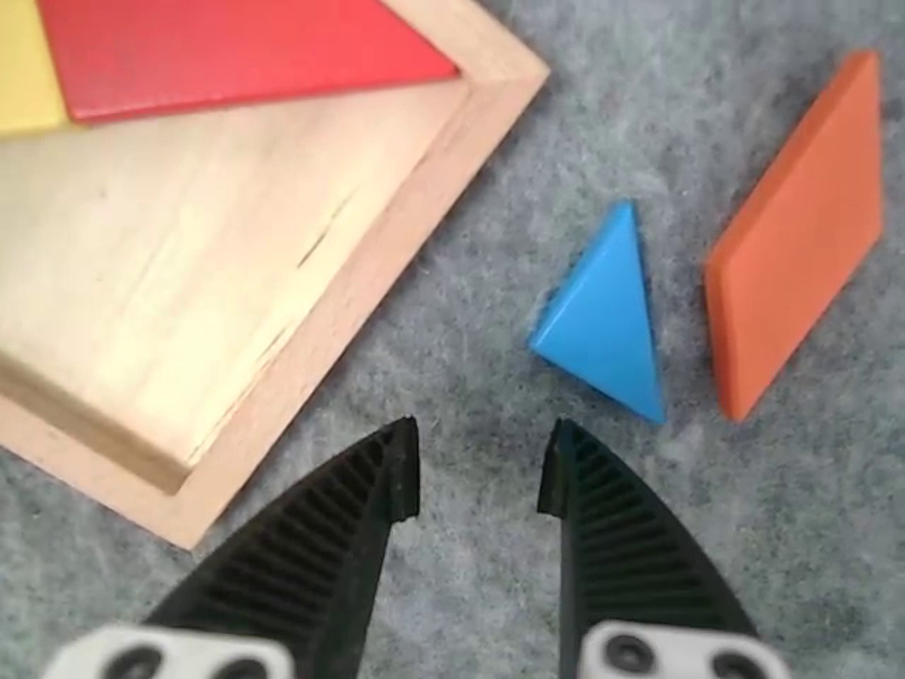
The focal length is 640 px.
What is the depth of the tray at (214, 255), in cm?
11.7
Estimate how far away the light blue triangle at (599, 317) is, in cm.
13.0
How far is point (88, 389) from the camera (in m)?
0.13
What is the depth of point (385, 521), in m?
0.11
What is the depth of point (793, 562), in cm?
15.7
